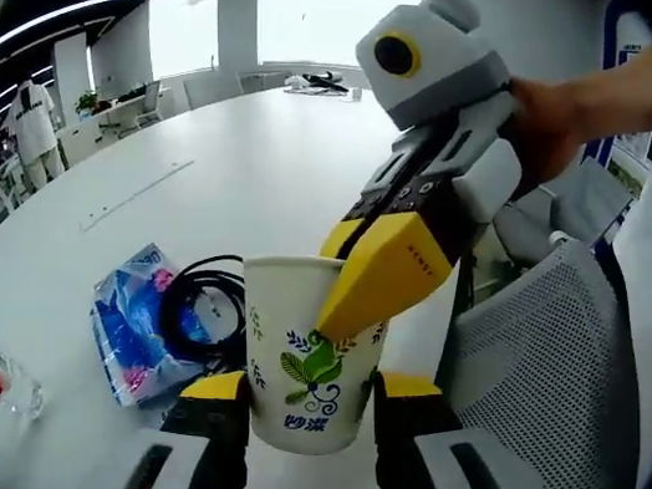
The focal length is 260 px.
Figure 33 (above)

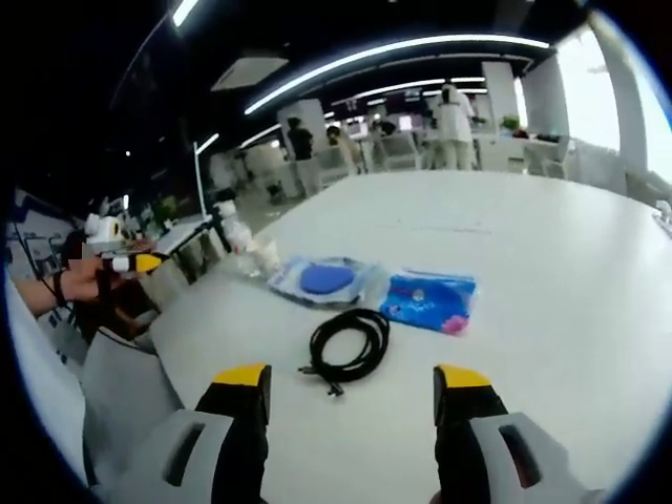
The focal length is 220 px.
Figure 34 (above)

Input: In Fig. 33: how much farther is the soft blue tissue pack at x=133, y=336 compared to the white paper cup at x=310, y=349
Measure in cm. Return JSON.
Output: {"result_cm": 8.9}
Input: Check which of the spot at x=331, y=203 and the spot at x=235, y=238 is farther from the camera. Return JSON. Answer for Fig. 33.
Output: {"result": "spot at x=331, y=203"}
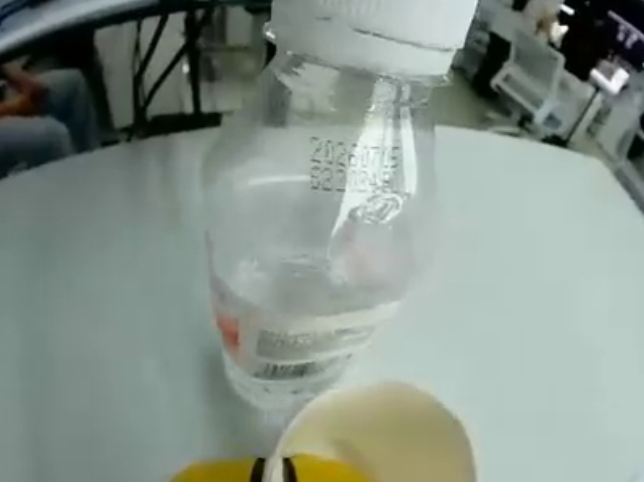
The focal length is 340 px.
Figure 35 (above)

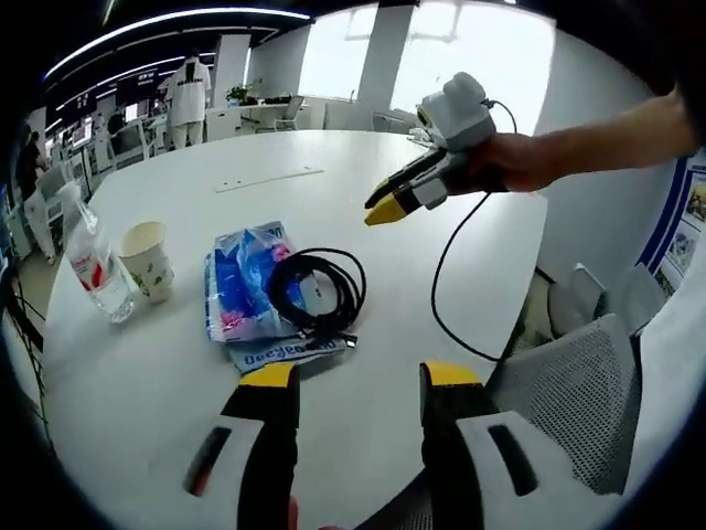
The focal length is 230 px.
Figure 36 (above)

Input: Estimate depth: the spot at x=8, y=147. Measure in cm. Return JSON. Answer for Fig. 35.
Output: {"result_cm": 64.1}
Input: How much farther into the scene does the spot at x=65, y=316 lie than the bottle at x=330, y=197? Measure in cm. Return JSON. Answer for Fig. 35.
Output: {"result_cm": 9.6}
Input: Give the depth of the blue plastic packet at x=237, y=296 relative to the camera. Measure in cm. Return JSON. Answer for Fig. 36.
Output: {"result_cm": 21.8}
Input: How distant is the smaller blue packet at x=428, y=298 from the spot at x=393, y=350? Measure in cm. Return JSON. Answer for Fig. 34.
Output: {"result_cm": 9.3}
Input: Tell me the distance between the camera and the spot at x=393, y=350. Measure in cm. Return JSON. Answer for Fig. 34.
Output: {"result_cm": 25.5}
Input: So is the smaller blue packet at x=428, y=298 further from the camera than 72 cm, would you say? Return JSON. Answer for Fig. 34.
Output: {"result": false}
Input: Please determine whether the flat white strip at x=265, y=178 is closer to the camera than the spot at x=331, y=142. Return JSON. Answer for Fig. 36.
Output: {"result": true}
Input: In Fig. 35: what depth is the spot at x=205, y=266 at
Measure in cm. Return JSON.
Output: {"result_cm": 20.0}
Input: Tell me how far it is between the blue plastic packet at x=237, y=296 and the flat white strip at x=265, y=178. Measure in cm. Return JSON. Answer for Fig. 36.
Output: {"result_cm": 38.6}
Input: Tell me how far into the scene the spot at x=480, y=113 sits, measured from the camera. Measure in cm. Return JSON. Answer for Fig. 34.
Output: {"result_cm": 321.5}
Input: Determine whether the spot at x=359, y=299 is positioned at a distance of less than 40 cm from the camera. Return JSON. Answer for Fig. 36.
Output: {"result": true}
